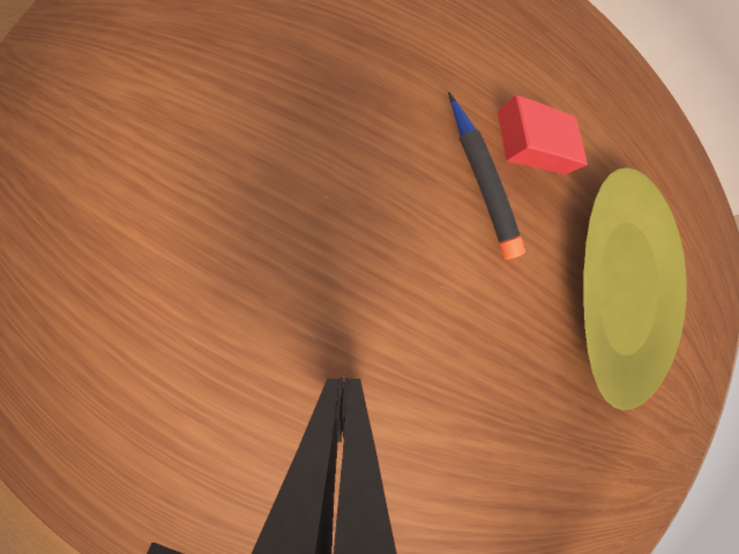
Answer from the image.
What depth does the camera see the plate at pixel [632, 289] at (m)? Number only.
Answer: 0.190
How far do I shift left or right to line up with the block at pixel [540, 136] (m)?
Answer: right 0.116
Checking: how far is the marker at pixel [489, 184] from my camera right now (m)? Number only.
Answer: 0.155
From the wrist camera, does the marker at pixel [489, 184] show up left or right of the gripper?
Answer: right
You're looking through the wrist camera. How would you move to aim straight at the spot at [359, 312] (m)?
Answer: right 0.008, up 0.033
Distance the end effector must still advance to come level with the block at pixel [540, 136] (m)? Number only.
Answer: 0.049
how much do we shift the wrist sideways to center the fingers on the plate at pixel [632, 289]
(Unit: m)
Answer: right 0.236
